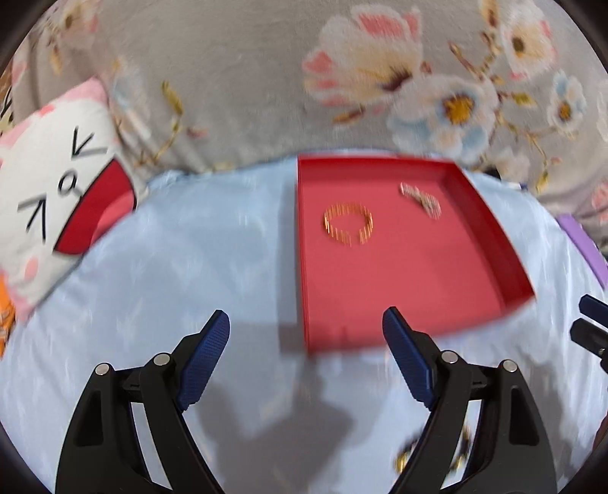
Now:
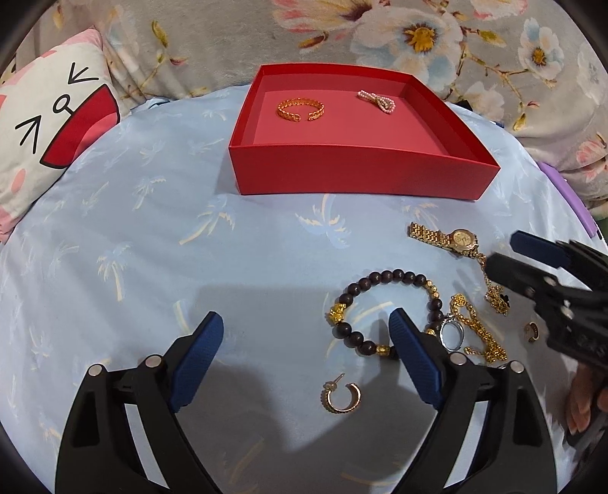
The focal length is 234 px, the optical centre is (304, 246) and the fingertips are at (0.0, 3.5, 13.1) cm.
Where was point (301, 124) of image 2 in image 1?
[351, 249]
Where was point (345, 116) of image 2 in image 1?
[394, 230]
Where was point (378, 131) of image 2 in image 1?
[428, 256]
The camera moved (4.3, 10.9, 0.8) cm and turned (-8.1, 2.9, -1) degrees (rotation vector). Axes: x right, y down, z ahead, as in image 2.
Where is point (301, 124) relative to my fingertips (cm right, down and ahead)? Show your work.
Match in image 1: (351, 249)
Lens distortion: too large to triangulate
Depth by eye ≈ 24.6 cm
Right of the camera ≈ -0.3 cm
Down from the camera ≈ -14.2 cm
From the fingertips = (right, down, depth) − fingertips = (-0.3, -14.2, 24.6) − (0.0, 3.5, 13.1) = (-0.3, -17.7, 11.5) cm
Between the fingers? no
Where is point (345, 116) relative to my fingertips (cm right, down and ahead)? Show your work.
Match in image 1: (394, 230)
Lens distortion: too large to triangulate
Depth by eye ≈ 26.2 cm
Right of the camera ≈ 5.3 cm
Down from the camera ≈ -16.6 cm
From the fingertips = (right, down, depth) − fingertips = (5.3, -16.6, 26.2) − (0.0, 3.5, 13.1) = (5.3, -20.1, 13.1) cm
Between the fingers? no
